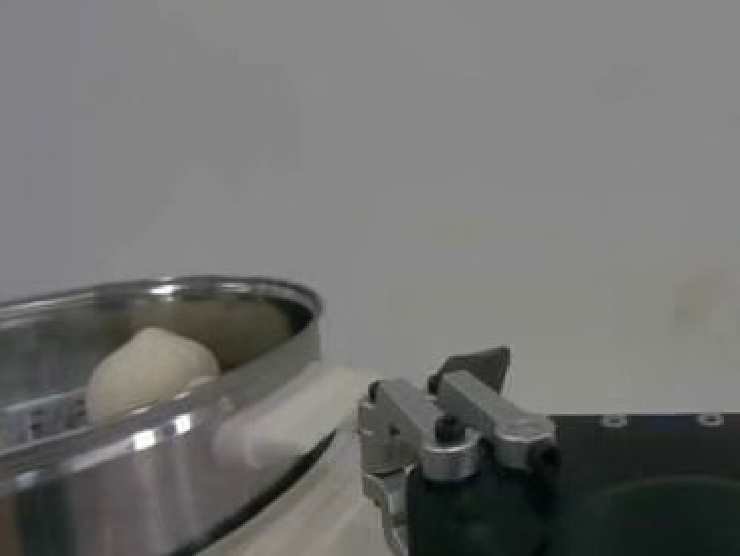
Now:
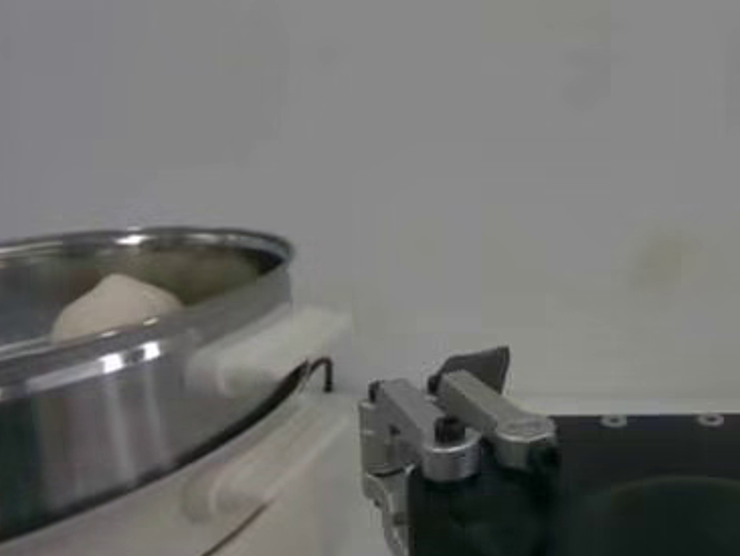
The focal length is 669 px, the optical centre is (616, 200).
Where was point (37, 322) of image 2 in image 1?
[72, 376]
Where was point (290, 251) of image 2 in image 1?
[318, 304]
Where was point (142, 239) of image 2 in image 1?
[174, 289]
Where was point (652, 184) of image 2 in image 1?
[686, 220]
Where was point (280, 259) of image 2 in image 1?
[309, 314]
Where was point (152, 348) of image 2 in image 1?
[184, 422]
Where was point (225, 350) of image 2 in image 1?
[255, 421]
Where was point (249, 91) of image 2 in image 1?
[281, 132]
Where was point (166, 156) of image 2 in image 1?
[200, 197]
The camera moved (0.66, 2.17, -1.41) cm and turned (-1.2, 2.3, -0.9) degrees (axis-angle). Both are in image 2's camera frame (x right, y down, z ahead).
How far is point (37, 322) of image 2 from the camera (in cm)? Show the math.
Match in image 1: (72, 376)
Lens distortion: too large to triangulate
Depth ≈ 47.8 cm
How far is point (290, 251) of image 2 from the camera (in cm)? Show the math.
Match in image 1: (318, 304)
Lens distortion: small
Without the rotation = (318, 304) rotated by (1.2, -2.3, 0.9) degrees = (285, 287)
Parallax in y = 287 - 251 = 36 px
Pixels from centre = 287 - 200 = 87 px
Depth = (focal length · move down - pixels from centre · move ahead) / parallax = (669 · 2.17 - 87 · (-1.41)) / 36 = (1451.73 - (-122.67)) / 36 = 1574.4 / 36 = 43.7 cm
